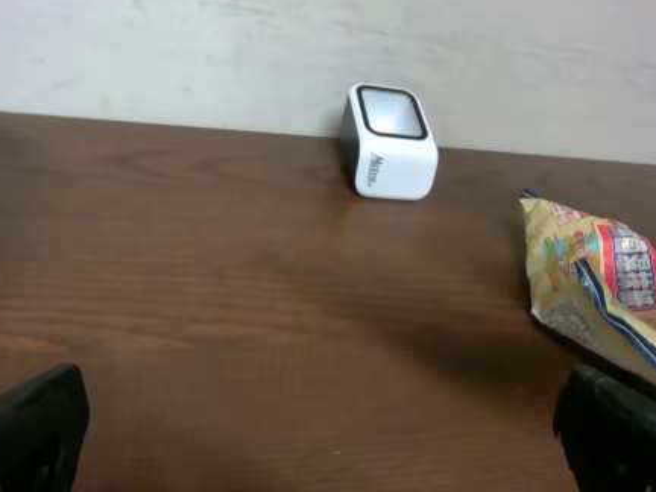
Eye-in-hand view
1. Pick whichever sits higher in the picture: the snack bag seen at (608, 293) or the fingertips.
In the picture, the snack bag seen at (608, 293) appears higher than the fingertips.
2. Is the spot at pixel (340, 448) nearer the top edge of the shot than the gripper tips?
No.
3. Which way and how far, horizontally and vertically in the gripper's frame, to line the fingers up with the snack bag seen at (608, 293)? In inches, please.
It's 8.1 in to the right and 5.1 in down.
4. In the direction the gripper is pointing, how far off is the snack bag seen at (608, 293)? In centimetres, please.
22.0 cm ahead.
